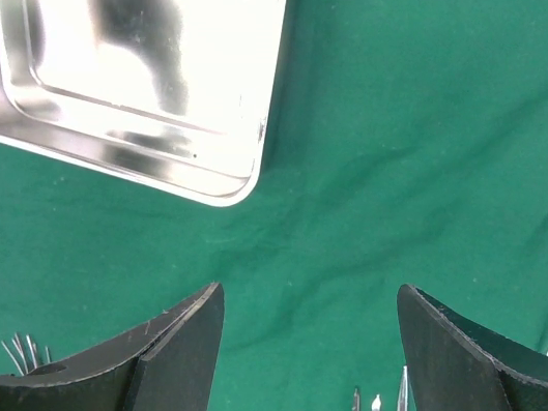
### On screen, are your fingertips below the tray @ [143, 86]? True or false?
True.

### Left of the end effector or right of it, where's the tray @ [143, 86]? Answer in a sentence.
In the photo, the tray @ [143, 86] is found to the left of the gripper.

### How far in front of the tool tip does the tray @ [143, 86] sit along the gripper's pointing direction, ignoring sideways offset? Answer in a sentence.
Measured along the approach axis, the fingertips are short of the tray @ [143, 86] by 18.6 cm.

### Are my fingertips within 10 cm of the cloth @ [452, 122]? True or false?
False

